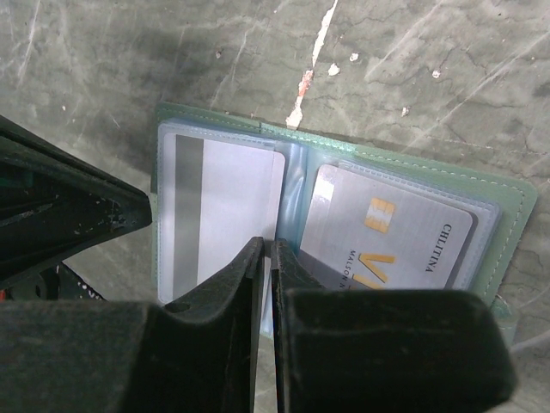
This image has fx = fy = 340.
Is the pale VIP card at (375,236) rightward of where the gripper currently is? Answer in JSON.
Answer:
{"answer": true}
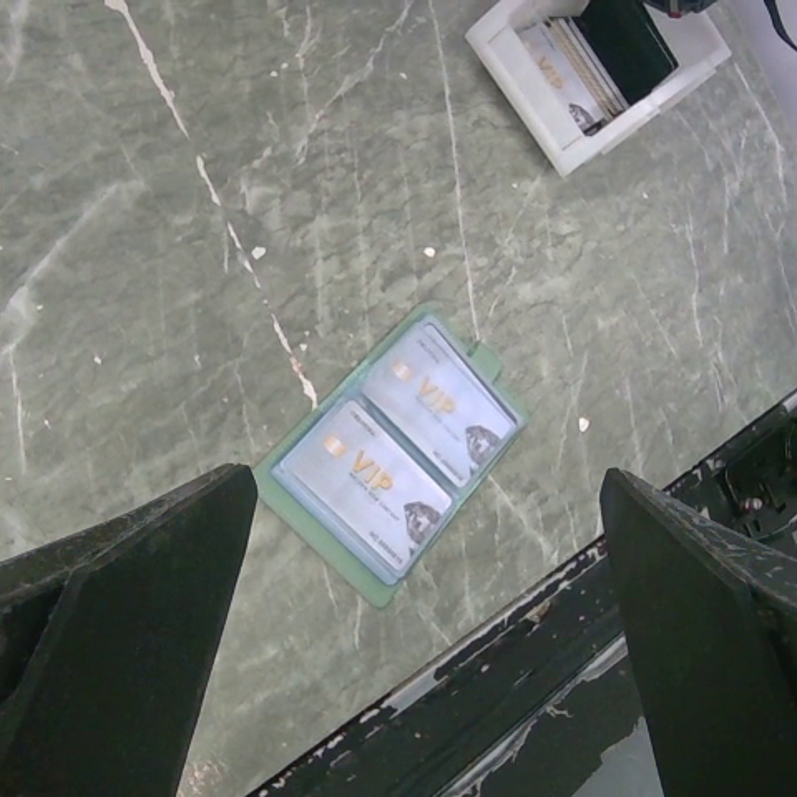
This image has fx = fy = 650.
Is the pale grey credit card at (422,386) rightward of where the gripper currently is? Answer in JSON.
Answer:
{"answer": false}
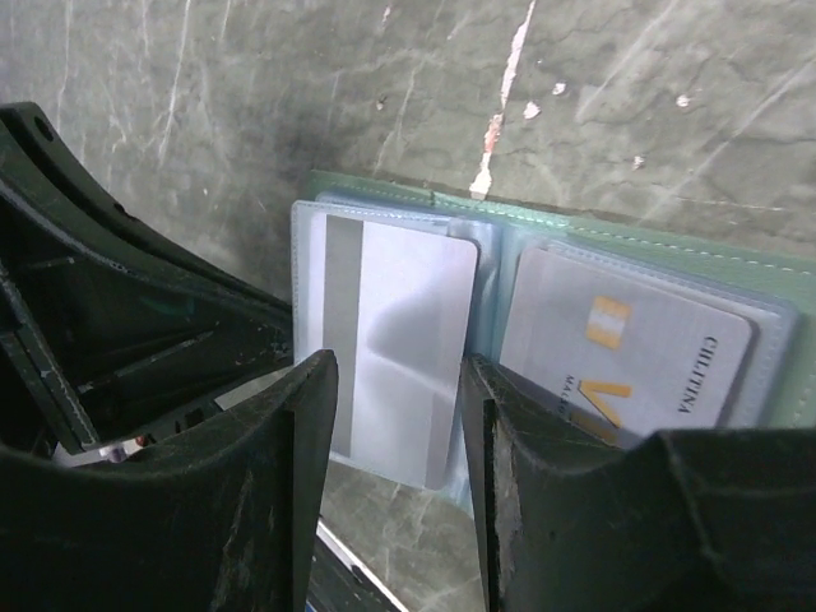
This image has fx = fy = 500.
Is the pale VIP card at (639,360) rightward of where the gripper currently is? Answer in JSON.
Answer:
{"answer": true}
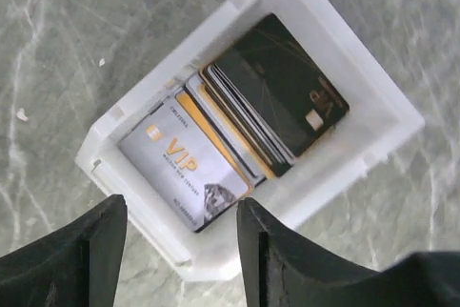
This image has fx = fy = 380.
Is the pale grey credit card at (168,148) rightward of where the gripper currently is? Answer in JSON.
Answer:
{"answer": false}
